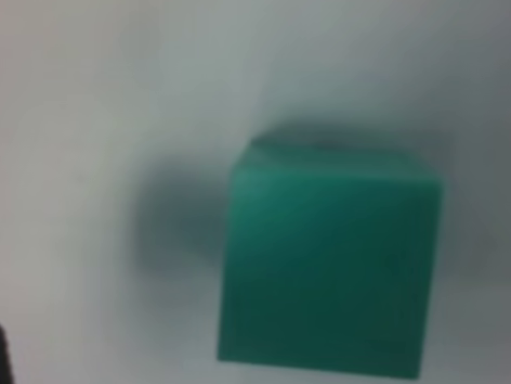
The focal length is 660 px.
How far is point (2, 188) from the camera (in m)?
0.154
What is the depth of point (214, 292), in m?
0.157
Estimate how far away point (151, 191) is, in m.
0.153
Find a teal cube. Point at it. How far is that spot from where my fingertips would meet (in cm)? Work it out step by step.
Where the fingertips would meet: at (267, 345), depth ≈ 12.0 cm
Teal cube: at (327, 261), depth ≈ 12.2 cm
Forward = object depth - fingertip depth = 12.2 - 12.0 = 0.2 cm
Right of the fingertips ≈ 1.1 cm
Down from the fingertips ≈ -1.5 cm
Distance = sqrt(forward^2 + right^2 + down^2) = sqrt(0.2^2 + 1.1^2 + (-1.5)^2) = 1.9 cm
